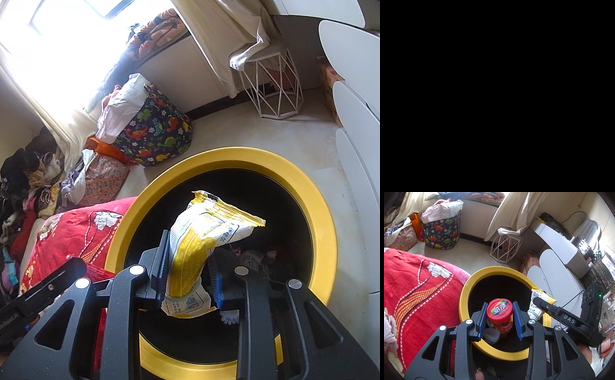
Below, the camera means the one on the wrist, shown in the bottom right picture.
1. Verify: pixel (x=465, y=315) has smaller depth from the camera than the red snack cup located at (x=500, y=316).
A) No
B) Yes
A) No
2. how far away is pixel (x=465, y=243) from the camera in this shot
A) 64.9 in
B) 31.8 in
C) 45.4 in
C) 45.4 in
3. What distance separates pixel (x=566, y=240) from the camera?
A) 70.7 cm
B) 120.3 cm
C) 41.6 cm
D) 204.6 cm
C) 41.6 cm
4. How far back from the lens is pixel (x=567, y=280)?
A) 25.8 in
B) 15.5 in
B) 15.5 in
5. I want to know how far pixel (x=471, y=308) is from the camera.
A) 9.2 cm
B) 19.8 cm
B) 19.8 cm
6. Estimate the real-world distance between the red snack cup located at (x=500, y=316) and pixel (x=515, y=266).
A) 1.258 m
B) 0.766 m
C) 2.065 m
A) 1.258 m
